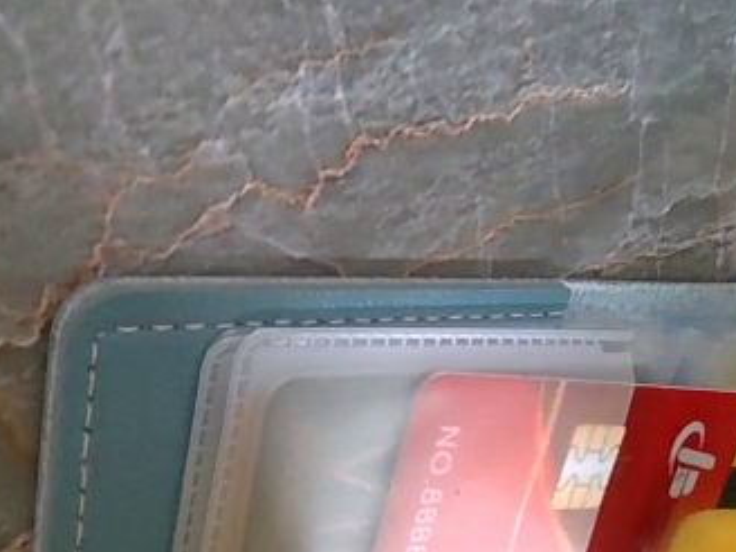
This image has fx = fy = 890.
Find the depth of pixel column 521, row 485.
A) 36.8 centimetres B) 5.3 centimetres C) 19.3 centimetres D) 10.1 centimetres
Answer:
D)
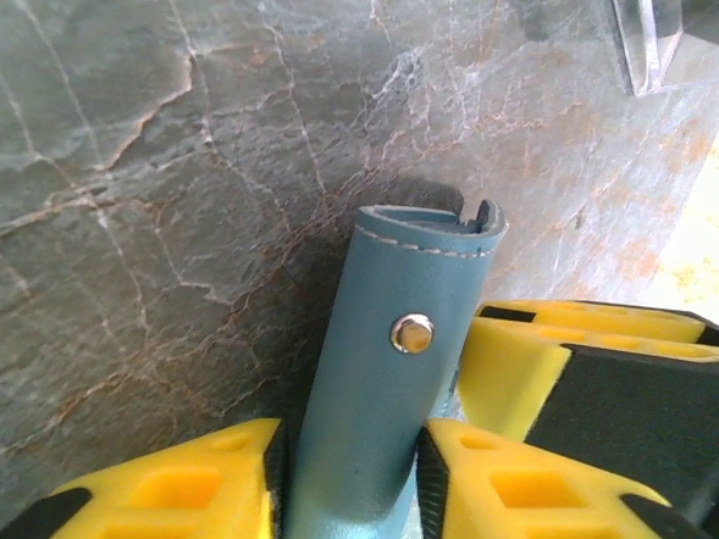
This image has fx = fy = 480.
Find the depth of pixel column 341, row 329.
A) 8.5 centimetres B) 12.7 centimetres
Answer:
A)
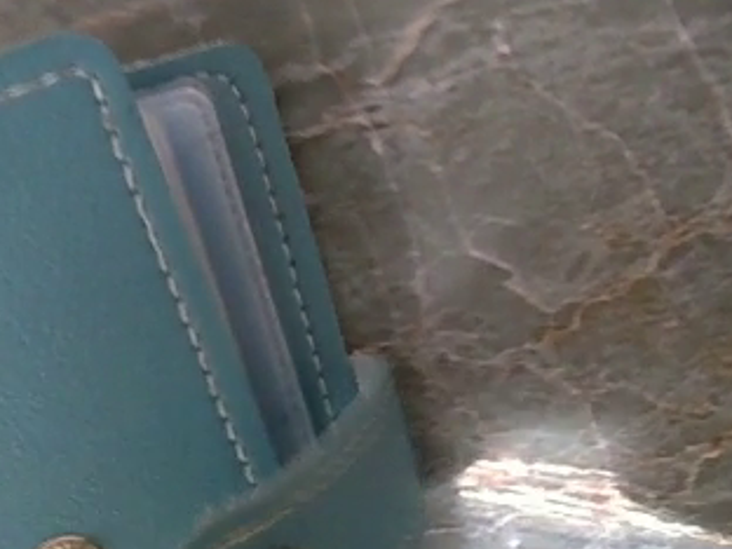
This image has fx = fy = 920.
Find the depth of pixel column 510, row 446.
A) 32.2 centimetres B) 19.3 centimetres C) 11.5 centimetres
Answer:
C)
